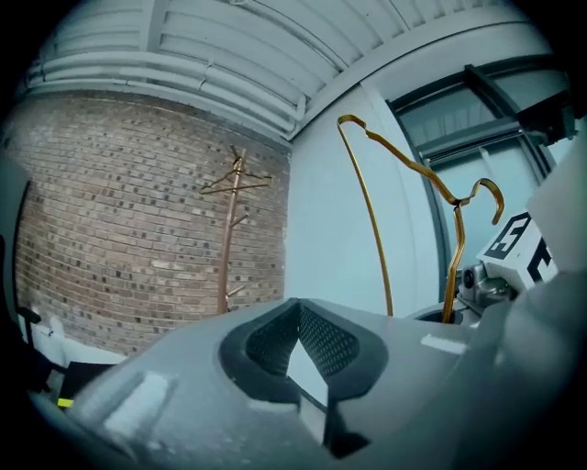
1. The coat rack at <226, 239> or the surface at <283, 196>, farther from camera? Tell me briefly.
The farther one is the surface at <283, 196>.
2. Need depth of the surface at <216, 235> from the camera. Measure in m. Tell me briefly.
0.924 m or so.
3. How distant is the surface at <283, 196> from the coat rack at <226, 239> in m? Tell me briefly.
0.947 m
